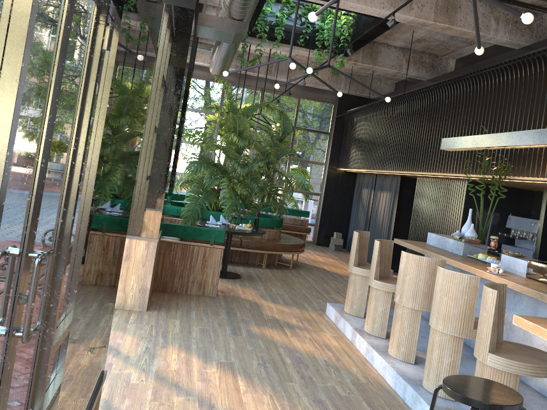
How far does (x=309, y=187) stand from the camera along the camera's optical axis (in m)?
14.8

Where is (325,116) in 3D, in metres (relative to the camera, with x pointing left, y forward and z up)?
(-1.37, 14.77, 2.34)

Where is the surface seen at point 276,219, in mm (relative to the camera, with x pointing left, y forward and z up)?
(-66, 10527, -267)

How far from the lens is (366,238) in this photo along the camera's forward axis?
7.06 meters

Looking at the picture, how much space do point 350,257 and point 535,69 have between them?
3.13 meters

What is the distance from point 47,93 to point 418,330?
444 cm

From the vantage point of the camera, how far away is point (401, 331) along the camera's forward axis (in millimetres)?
5170

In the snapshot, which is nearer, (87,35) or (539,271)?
(87,35)

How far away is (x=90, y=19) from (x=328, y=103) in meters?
13.8

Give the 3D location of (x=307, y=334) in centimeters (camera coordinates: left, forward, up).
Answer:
(-38, 619, -139)

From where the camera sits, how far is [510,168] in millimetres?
6528

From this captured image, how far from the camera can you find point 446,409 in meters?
4.12

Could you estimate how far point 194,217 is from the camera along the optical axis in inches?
393

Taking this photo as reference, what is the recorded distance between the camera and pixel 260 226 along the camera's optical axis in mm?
10350

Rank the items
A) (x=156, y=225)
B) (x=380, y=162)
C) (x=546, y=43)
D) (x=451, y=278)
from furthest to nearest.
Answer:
1. (x=380, y=162)
2. (x=546, y=43)
3. (x=156, y=225)
4. (x=451, y=278)

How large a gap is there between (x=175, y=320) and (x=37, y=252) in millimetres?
4934

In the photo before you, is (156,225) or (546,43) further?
(546,43)

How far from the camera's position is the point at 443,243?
22.5 feet

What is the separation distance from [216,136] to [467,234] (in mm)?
8915

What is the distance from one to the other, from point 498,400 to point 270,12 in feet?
27.7

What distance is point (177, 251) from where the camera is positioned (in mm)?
7273

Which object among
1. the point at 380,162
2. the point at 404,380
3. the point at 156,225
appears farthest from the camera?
the point at 380,162

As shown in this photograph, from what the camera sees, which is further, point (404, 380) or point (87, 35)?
point (404, 380)
